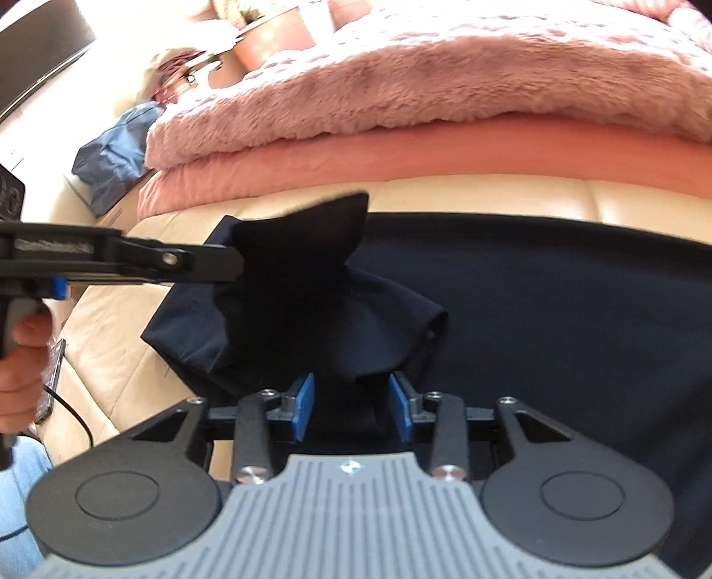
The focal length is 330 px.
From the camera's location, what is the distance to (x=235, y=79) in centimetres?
168.6

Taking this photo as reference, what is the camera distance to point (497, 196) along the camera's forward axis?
0.859 ft

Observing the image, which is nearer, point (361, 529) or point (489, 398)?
point (361, 529)

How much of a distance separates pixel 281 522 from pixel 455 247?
0.665ft

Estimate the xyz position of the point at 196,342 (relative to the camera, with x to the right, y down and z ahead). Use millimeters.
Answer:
(-128, 36, 253)

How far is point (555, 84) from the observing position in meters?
0.227

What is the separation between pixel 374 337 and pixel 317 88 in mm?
351

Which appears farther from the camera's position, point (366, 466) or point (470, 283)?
point (470, 283)

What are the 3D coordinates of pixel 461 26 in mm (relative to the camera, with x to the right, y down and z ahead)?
(128, -317, 275)

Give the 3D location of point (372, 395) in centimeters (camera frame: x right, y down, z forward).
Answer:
(1.0, 4.7, 15.7)

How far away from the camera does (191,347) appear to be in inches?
9.91

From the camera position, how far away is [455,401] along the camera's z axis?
0.295 ft

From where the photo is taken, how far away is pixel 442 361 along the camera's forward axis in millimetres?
170

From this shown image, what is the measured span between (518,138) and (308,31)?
1.806 metres

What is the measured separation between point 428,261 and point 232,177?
0.394m

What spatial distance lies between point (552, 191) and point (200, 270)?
273 millimetres

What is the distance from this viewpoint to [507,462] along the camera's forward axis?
0.211 ft

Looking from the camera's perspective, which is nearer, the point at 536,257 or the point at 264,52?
the point at 536,257

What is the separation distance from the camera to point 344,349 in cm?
16.6

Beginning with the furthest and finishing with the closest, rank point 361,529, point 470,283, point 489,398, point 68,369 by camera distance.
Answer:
point 68,369, point 470,283, point 489,398, point 361,529

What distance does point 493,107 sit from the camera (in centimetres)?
27.4

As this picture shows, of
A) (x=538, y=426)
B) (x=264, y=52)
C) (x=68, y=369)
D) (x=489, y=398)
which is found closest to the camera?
(x=538, y=426)

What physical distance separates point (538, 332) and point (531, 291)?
26 mm
